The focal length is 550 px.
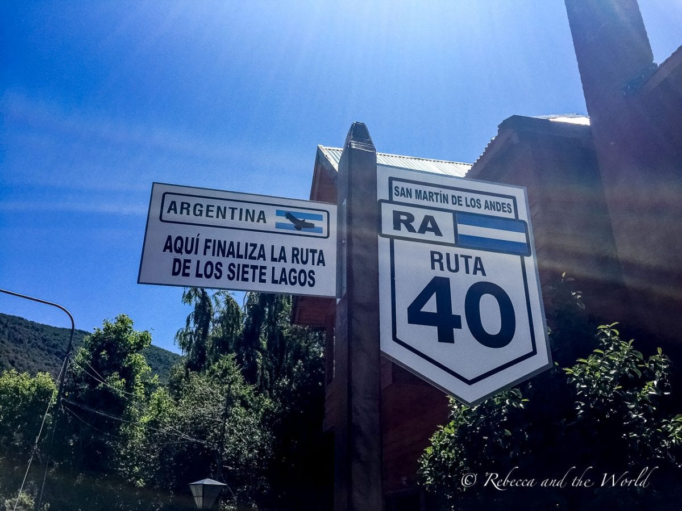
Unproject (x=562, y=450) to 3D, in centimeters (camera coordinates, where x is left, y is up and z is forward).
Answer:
(-173, -153, 430)

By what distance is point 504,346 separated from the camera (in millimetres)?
2004

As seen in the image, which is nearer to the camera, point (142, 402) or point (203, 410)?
point (203, 410)

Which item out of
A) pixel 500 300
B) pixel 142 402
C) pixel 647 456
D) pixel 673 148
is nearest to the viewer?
pixel 500 300

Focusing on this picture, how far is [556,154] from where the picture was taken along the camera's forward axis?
28.1ft

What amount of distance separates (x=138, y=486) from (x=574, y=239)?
30166 mm

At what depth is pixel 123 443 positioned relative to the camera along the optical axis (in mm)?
32062

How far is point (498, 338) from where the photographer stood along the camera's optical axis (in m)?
2.00

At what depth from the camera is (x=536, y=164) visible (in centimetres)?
819

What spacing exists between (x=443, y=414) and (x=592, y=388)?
388cm

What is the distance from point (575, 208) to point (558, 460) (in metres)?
4.70

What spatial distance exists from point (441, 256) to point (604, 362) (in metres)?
3.21

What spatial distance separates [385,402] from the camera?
9703 mm

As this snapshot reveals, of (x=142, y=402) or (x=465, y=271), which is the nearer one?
(x=465, y=271)

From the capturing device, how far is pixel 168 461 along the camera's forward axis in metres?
20.5

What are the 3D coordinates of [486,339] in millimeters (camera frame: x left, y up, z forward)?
(-525, -302, 1981)

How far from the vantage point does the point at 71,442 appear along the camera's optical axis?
32656 millimetres

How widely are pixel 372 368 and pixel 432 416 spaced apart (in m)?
7.06

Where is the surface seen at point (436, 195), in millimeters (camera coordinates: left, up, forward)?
(-391, 247, 2246)

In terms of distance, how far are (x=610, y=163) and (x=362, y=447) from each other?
753cm

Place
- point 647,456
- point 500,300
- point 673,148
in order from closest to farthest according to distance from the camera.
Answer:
point 500,300 < point 647,456 < point 673,148

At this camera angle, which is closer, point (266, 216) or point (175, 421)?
point (266, 216)

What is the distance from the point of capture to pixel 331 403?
10.7 metres
